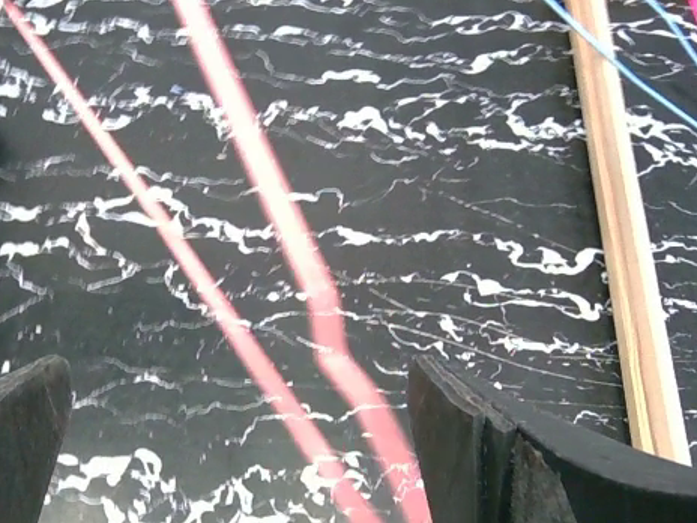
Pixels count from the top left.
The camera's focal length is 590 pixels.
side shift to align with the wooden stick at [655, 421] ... 25.6cm to the right
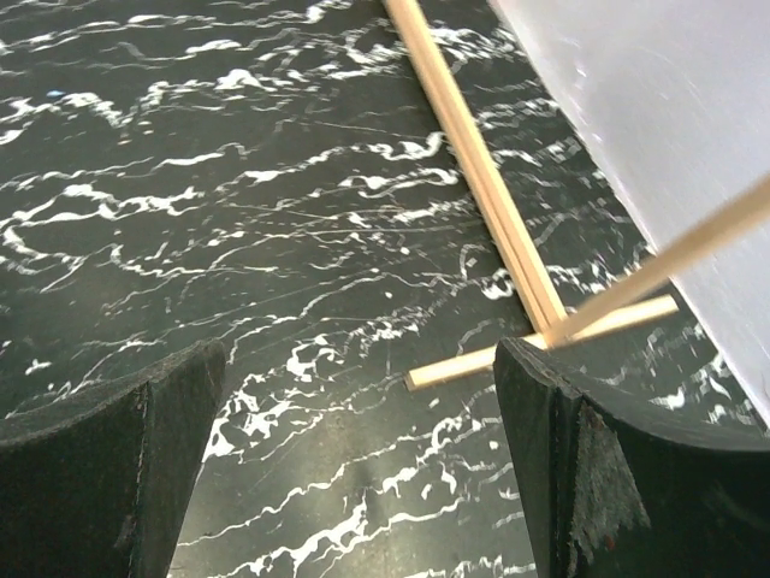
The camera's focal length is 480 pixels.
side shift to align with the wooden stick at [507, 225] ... 12.4cm to the right
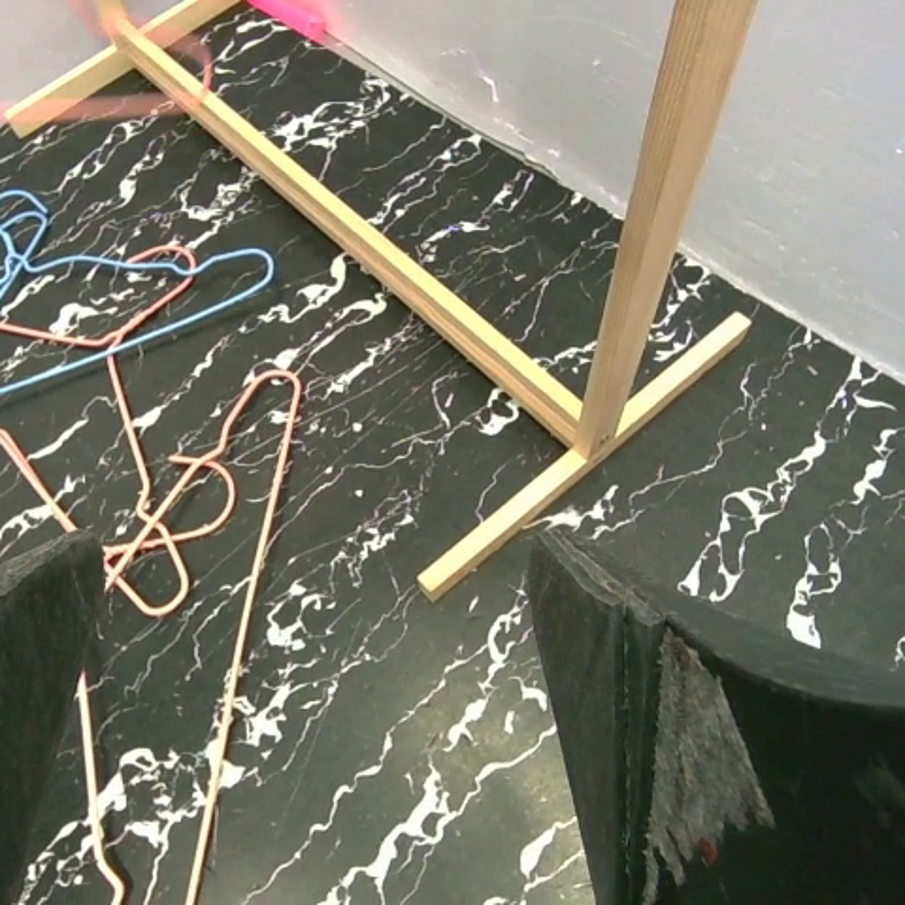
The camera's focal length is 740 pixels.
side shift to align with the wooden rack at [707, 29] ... 10.9cm to the right
